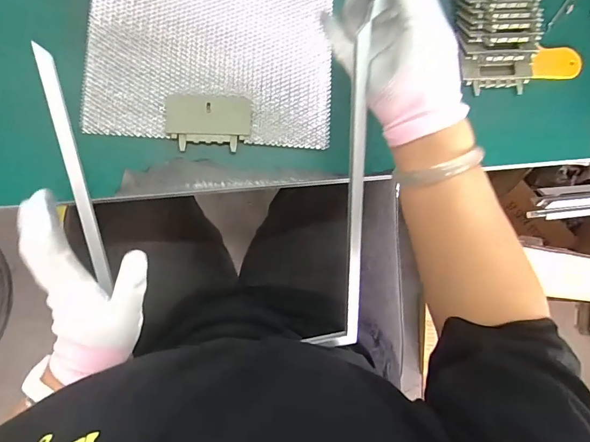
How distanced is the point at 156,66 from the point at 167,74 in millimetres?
14

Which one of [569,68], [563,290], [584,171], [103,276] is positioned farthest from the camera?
[563,290]

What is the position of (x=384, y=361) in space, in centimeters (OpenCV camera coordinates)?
(12.0, 19.1, 54.2)

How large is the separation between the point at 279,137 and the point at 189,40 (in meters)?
0.14

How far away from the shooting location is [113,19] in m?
0.40

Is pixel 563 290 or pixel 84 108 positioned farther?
pixel 563 290

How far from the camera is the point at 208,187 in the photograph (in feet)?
1.36

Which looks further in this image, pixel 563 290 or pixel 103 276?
pixel 563 290

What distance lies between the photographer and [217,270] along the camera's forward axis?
0.59 metres

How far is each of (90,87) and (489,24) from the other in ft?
1.40

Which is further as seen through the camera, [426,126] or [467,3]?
[467,3]

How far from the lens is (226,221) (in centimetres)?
109.9

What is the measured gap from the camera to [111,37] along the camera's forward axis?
1.323 ft

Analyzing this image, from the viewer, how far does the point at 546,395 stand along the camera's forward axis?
0.27 meters

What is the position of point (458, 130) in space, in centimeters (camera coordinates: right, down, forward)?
(13.1, -7.3, 32.6)

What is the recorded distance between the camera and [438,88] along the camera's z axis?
32.9 cm

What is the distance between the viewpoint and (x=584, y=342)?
1070 mm

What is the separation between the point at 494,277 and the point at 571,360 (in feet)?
0.27

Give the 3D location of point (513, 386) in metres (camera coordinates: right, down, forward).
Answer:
(0.149, 0.113, 0.276)

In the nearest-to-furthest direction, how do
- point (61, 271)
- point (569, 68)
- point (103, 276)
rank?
point (61, 271) < point (103, 276) < point (569, 68)

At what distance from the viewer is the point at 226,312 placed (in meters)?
0.57

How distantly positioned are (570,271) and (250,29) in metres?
1.26

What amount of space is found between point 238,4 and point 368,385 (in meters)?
0.40
